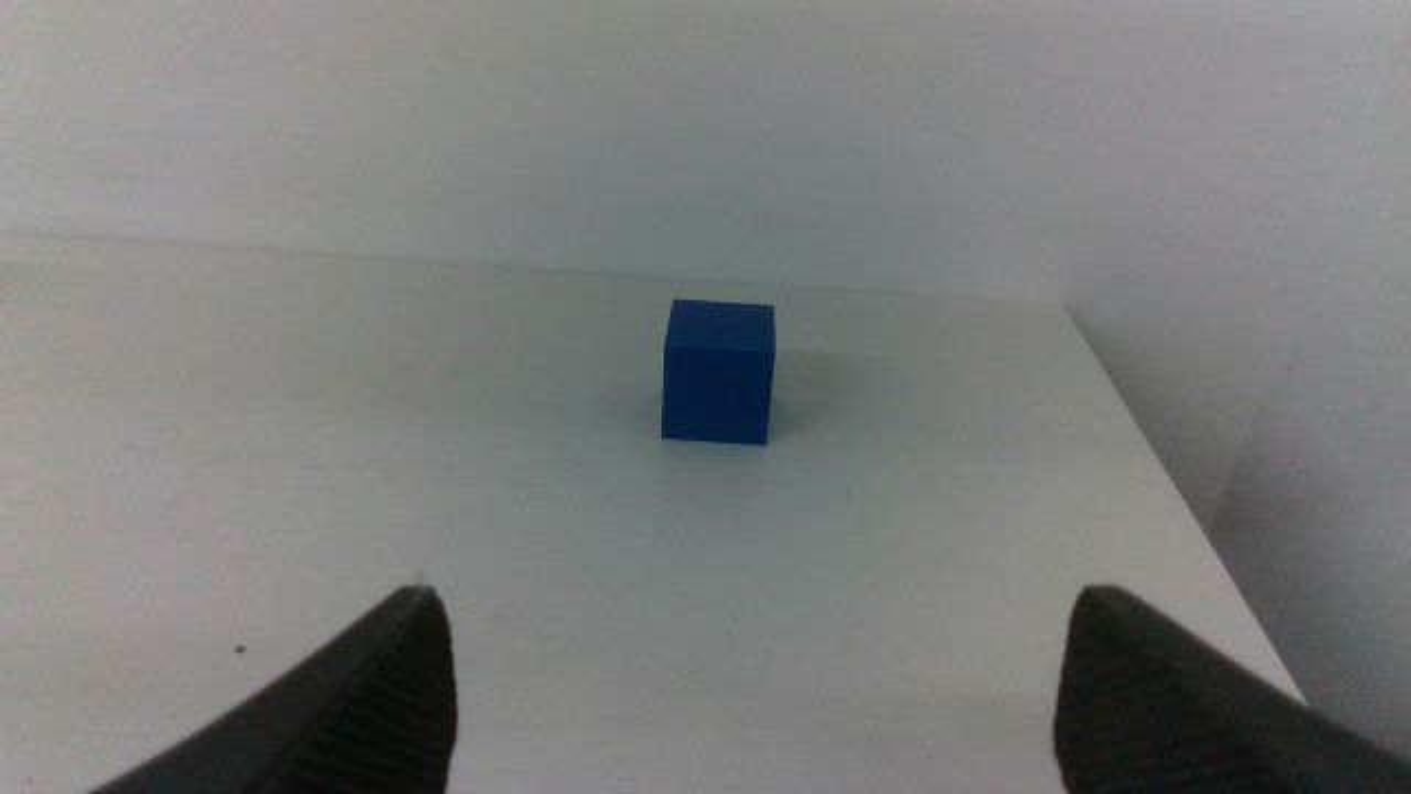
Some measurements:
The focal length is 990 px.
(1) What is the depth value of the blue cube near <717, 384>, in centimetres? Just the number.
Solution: 46.0
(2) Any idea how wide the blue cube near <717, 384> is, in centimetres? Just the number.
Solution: 5.0
